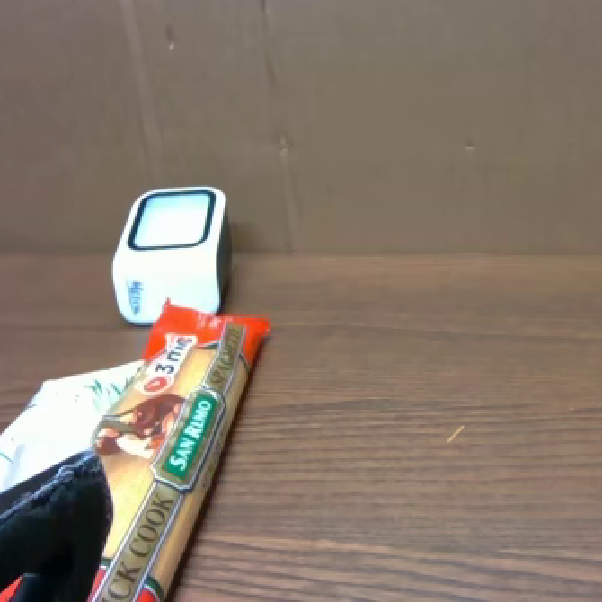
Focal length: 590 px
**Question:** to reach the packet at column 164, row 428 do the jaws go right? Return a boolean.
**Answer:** False

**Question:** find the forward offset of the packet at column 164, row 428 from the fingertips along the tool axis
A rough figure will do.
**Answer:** 19 centimeters.

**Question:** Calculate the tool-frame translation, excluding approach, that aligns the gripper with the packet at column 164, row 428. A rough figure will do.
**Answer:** Left 13 centimeters, down 15 centimeters.

